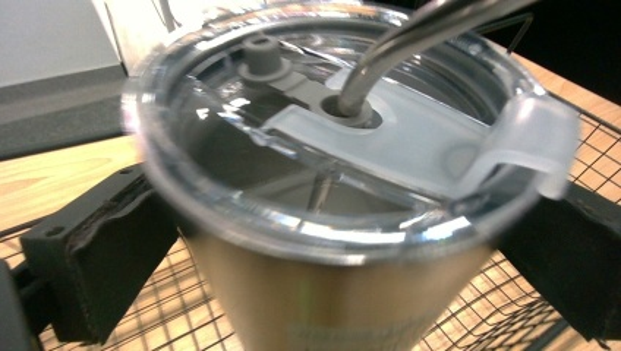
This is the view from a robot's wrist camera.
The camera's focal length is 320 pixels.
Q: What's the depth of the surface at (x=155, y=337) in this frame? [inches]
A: 7.2 inches.
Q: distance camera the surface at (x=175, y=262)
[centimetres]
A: 21.2 centimetres.
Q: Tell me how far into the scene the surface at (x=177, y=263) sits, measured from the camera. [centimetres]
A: 21.2 centimetres.
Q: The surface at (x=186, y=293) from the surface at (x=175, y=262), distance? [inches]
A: 0.9 inches.
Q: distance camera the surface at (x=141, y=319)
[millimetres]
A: 188 millimetres.
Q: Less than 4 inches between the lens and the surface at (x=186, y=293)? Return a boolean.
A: False
